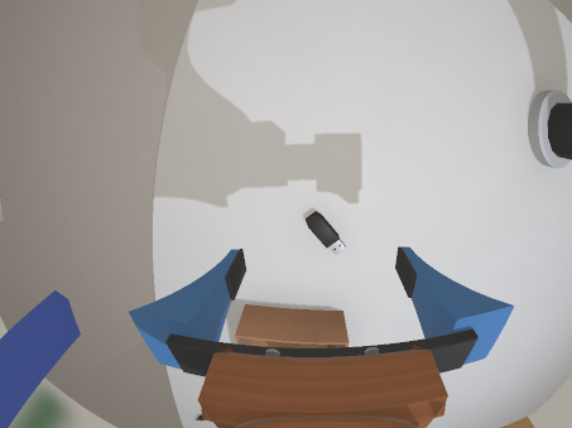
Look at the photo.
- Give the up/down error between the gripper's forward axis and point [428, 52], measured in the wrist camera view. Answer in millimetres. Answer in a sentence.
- For the arm to point straight at point [428, 52], its up/down shift in the gripper's own frame is 148 mm up.
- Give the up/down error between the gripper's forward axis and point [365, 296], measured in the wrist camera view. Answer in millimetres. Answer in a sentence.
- For the arm to point straight at point [365, 296], its up/down shift in the gripper's own frame is 90 mm down.
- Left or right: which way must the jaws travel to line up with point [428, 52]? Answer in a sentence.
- For alignment with point [428, 52], the direction of travel is right.
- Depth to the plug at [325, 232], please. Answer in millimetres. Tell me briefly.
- The camera depth at the plug at [325, 232] is 217 mm.
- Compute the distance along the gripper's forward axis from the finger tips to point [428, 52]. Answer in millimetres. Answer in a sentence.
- Ignoring sideways offset, point [428, 52] is ahead of the fingertips along the gripper's axis by 83 mm.
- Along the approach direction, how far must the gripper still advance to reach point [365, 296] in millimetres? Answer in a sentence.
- For the fingertips to be even with point [365, 296], the arm must advance 66 mm.
